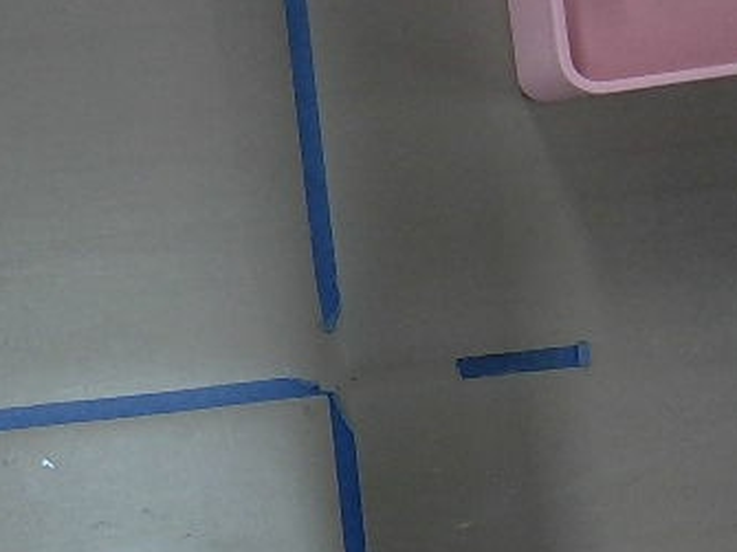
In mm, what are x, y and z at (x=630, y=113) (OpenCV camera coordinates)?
(118, -73, 477)

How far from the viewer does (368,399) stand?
0.475m

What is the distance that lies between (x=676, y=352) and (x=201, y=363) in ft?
0.721

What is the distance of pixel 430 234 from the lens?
1.553ft

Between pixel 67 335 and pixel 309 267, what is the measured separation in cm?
11.7

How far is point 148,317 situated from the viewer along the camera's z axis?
0.465 metres

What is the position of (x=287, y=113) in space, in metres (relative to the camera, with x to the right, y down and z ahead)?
(-0.037, -0.074, 0.466)

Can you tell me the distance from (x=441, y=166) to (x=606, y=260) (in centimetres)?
8.7

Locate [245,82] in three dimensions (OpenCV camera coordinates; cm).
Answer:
(-5.6, -8.8, 46.4)

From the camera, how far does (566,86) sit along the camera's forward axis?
39.1cm

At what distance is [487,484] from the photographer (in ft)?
1.577

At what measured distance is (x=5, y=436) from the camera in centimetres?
46.2

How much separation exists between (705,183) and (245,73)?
21.5 centimetres

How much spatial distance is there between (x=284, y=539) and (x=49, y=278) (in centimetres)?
16.4

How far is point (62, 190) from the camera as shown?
0.460m

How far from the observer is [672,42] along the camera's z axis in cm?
47.5

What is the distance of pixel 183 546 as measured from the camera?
0.471 m

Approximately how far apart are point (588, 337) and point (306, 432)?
137mm
